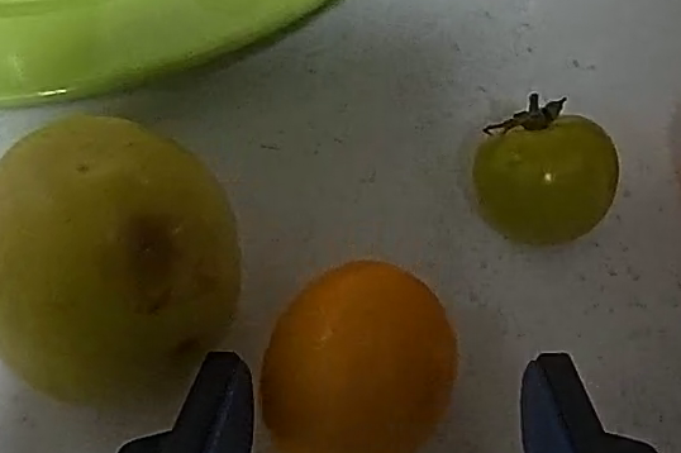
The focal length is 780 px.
Would cropping away the right half of this picture keep the small green tomato at column 543, row 180 in view?
no
To push the large yellow-green fruit at column 103, row 256 closer to the small orange at column 356, row 370, which way in the camera image should the gripper shove it, left or right?
right
In standard image pixel coordinates, would the check x(the large yellow-green fruit at column 103, row 256) > x(the small orange at column 356, row 370) pass?
no
If a pan meant to centre the small green tomato at column 543, row 180 went the right way but far too far, which edge of the view would the small green tomato at column 543, row 180 drift toward, right or left?
left
Measuring in pixels up from the bottom edge of the photo, is the small orange at column 356, row 370 at a lesser height than the small green tomato at column 543, row 180?
yes
